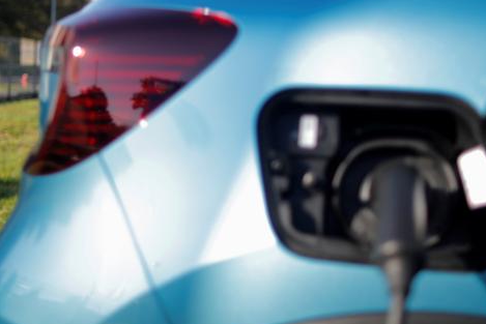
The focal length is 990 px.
| distance from camera to the red taillight lens (cm) | 123 |
